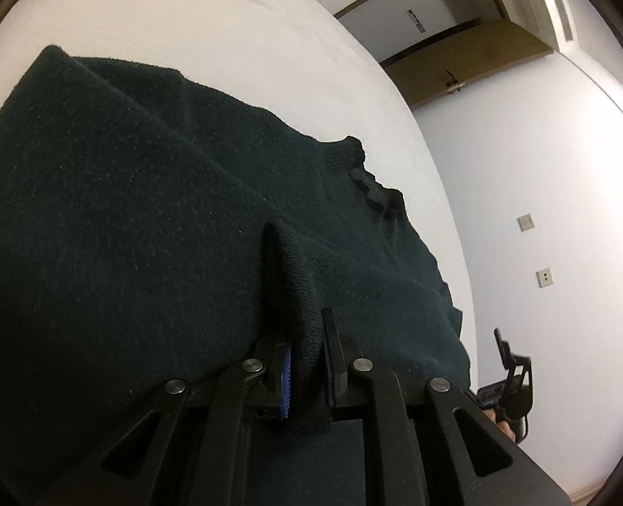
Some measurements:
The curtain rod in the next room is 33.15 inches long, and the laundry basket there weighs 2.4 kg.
The sweater at (128,233) and the surface at (418,78): distance? [m]
2.72 meters
Guess how far the surface at (486,201) is from the lens. [m]
1.31 meters
How far away from the viewer does the surface at (418,78) sit? [m]
1.87 meters
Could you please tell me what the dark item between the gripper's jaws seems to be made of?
It seems to be made of soft, knitted fabric.
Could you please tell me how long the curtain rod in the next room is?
The curtain rod is 33.15 inches long.
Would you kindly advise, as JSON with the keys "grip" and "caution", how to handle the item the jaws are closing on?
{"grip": "pinch a raised fold firmly and lift slowly", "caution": "avoid snagging or stretching the material"}
Report the depth value at the sweater at (128,233). [m]
0.07 meters
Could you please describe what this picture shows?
A black gripper is pinching a fold of a dark green sweater lying on a white surface, with a white wall and another gripper-like device held by a hand on the right.
